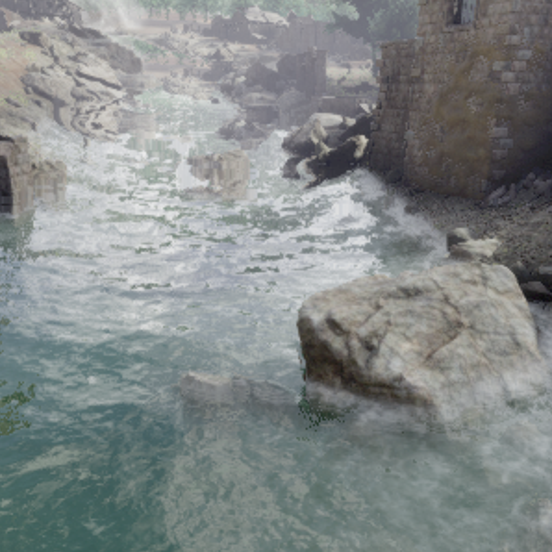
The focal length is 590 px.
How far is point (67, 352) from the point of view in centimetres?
1748

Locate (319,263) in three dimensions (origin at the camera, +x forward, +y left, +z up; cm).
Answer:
(2511, -180, 36)

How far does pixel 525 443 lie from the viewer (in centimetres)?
1286

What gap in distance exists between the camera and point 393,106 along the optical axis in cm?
3411

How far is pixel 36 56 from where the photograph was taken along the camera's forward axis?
65963 millimetres

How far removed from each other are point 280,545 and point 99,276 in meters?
15.4

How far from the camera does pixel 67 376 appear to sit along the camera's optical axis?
53.1ft

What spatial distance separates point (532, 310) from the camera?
1750 centimetres

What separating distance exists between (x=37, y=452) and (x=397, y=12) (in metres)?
63.3

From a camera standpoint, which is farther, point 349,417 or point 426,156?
point 426,156

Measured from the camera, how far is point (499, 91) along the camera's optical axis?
1000 inches

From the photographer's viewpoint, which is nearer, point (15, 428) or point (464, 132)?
point (15, 428)

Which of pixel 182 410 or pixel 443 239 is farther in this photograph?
pixel 443 239

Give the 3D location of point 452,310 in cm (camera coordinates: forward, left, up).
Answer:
(1442, -425, -91)

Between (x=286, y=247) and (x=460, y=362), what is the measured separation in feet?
48.7

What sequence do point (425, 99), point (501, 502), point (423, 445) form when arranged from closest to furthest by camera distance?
point (501, 502)
point (423, 445)
point (425, 99)

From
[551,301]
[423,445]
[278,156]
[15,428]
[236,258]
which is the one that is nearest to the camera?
[423,445]

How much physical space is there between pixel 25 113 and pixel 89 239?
30.4m

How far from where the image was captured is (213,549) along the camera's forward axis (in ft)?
35.2

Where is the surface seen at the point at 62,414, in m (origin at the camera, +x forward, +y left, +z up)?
(14.54, 5.43, -3.54)

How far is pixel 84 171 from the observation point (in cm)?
3700

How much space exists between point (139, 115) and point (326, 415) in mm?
53871

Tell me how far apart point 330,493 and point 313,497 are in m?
0.38
